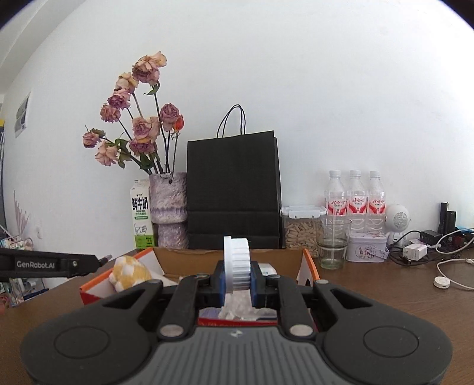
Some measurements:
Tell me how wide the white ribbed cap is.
About 0.5 in across.

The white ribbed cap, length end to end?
That's around 1.2 in.

